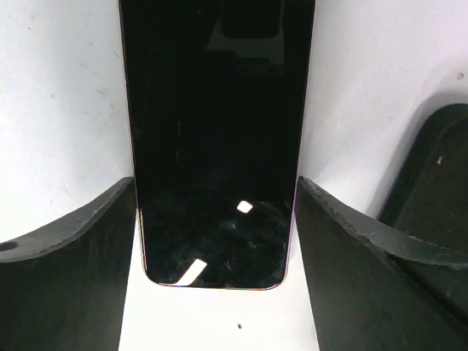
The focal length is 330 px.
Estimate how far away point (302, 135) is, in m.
0.144
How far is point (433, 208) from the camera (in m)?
0.151
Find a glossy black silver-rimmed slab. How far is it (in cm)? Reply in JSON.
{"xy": [217, 31], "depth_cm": 12.2}
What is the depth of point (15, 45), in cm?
13.5
